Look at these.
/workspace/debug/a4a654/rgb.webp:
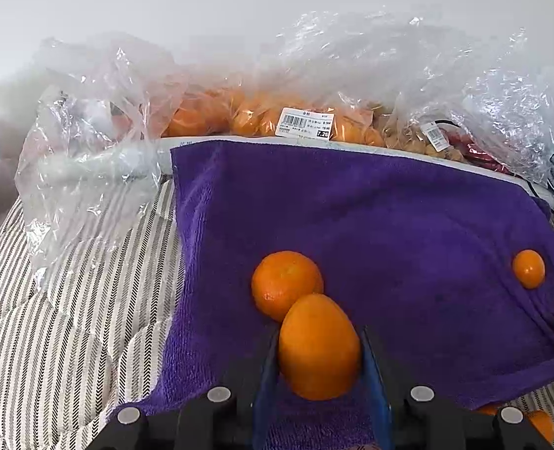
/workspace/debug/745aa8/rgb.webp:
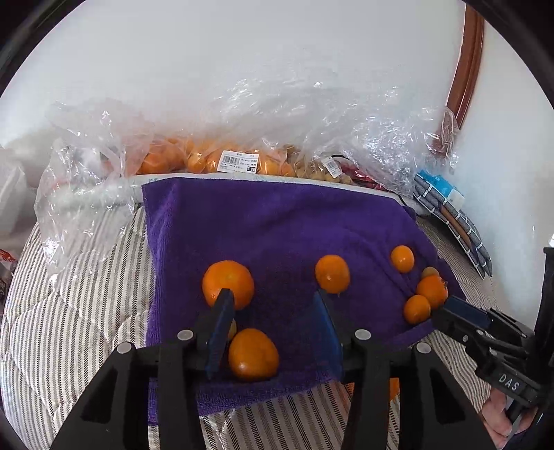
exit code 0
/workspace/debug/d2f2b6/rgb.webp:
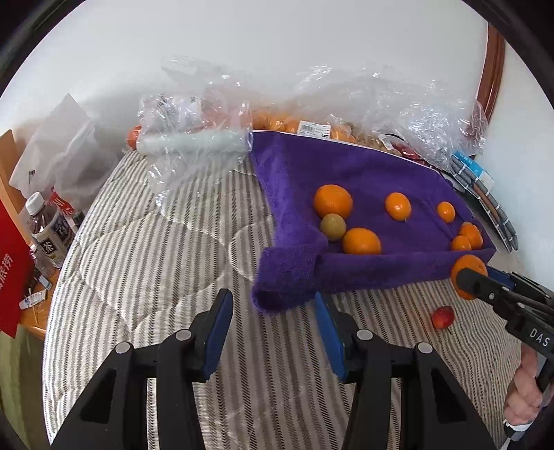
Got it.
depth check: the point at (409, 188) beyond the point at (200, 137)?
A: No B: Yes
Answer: B: Yes
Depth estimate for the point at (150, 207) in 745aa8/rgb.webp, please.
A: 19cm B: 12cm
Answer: A: 19cm
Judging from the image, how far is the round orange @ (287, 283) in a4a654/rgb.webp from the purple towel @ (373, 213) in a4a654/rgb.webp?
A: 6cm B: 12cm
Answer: B: 12cm
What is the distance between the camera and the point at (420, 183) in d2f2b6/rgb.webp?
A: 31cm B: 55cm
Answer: A: 31cm
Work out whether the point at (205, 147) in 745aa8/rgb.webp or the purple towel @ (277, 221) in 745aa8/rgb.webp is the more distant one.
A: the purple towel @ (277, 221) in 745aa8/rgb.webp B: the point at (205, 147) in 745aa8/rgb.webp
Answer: B: the point at (205, 147) in 745aa8/rgb.webp
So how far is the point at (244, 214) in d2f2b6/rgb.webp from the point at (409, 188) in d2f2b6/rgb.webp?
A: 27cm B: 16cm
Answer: A: 27cm
